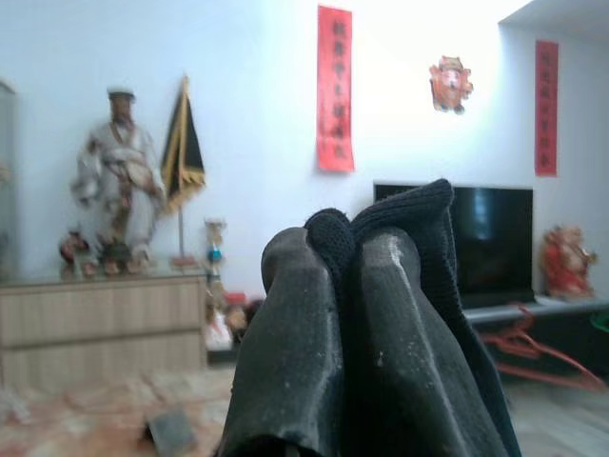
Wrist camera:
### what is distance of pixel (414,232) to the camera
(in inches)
4.0 in

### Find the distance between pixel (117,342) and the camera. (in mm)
1061 mm

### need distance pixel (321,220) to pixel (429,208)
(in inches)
1.3 in

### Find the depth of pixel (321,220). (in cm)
8.7 cm

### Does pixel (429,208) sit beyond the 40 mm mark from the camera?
Yes

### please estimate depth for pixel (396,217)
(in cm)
10.0 cm

